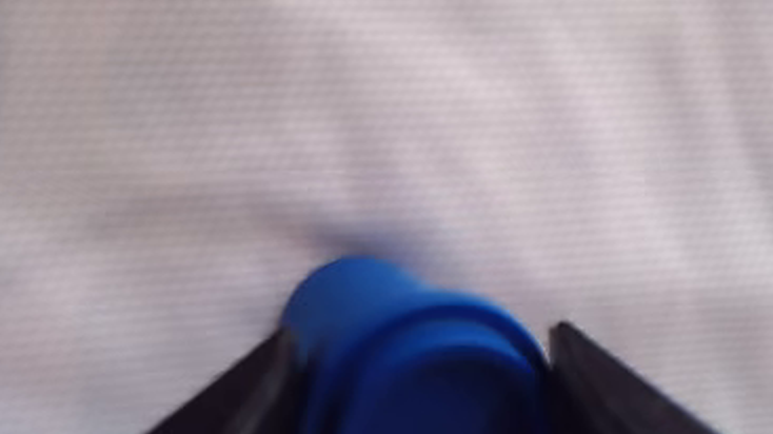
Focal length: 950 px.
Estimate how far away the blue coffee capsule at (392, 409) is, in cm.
12.0
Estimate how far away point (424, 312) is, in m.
0.12
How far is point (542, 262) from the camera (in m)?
0.17
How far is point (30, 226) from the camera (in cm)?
15.0
